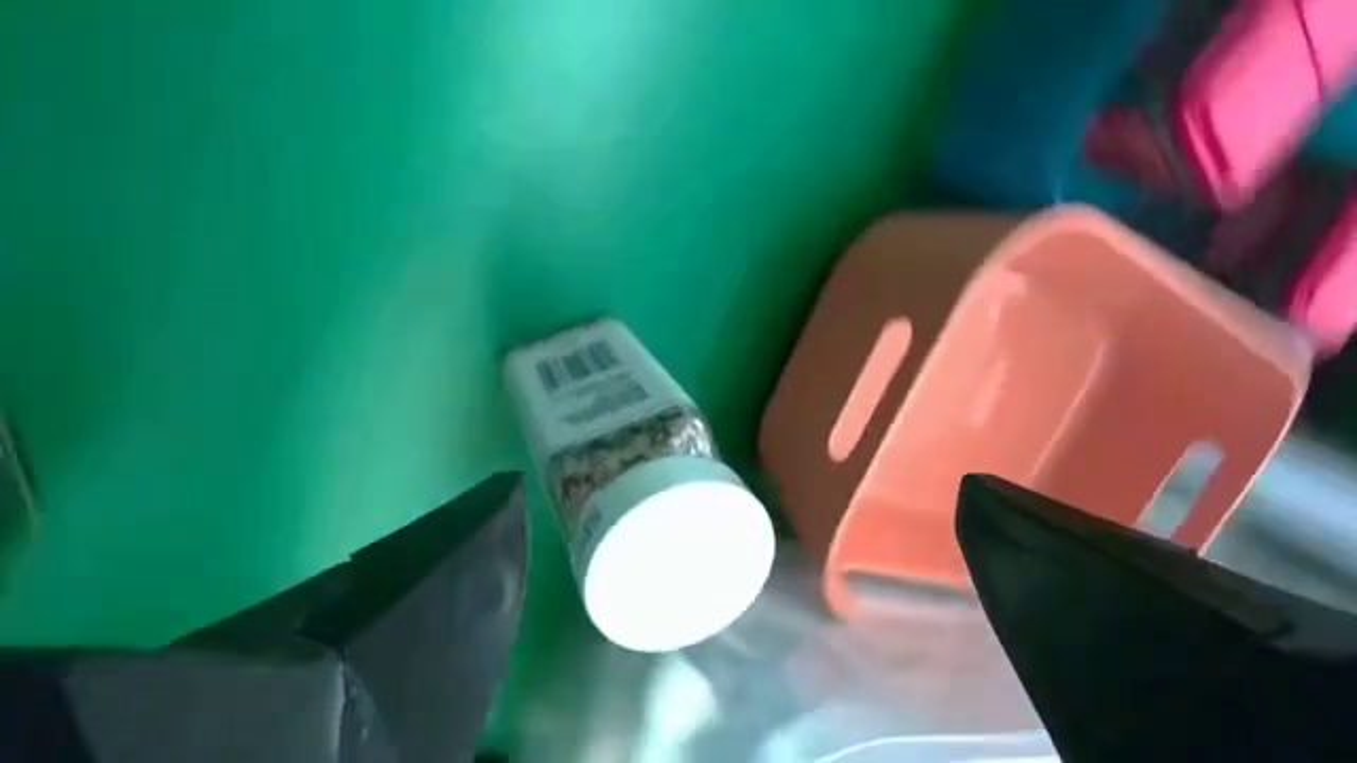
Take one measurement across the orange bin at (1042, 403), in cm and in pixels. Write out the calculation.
Actual span: about 20.8 cm
Edge pixels: (757, 446), (1289, 328)
Span in pixels = sqrt((1289 - 757)^2 + (446 - 328)^2) = 545 px
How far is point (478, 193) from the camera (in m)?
0.20
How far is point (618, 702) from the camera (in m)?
0.23
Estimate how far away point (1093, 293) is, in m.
0.28
